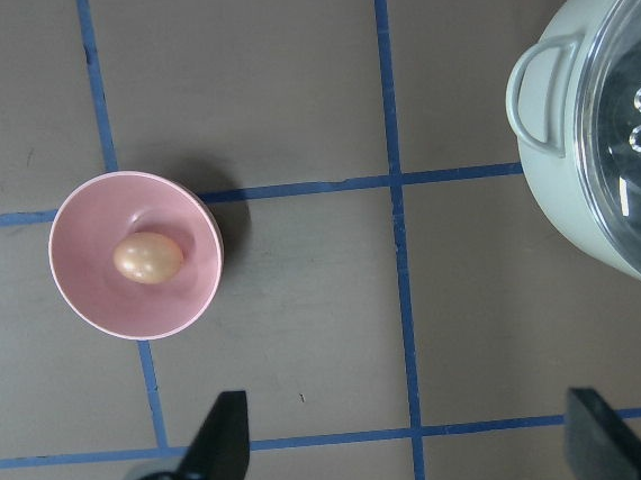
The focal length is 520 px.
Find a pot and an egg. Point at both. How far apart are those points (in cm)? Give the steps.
Pot: at (593, 118), depth ≈ 30.9 cm
Egg: at (146, 257), depth ≈ 42.4 cm
Offset across the image ≈ 32.7 cm
Depth offset = 42.4 - 30.9 = 11.5 cm
Total distance = sqrt(offset across the image^2 + depth offset^2) = sqrt(32.7^2 + 11.5^2) = 34.7 cm
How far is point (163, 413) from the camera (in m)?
0.486
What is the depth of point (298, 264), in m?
0.459
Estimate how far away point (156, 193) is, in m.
0.423
